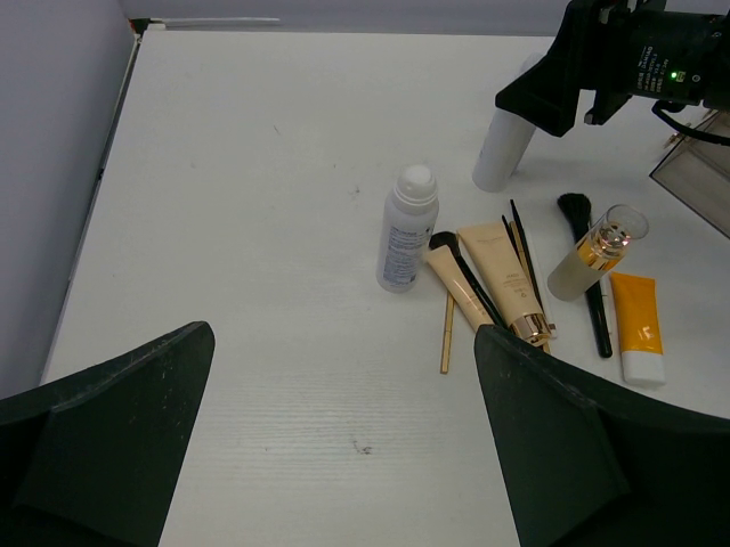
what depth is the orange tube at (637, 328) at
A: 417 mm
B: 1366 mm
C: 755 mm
A: 417 mm
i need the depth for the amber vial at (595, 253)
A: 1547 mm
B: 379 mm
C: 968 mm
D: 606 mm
B: 379 mm
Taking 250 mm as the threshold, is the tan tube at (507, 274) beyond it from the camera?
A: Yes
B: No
A: Yes
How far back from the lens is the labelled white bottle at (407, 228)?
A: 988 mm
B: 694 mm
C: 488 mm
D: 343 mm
D: 343 mm
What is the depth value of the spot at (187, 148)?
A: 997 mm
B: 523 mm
B: 523 mm
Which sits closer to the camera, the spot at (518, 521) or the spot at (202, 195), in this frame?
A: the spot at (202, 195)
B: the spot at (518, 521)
B: the spot at (518, 521)
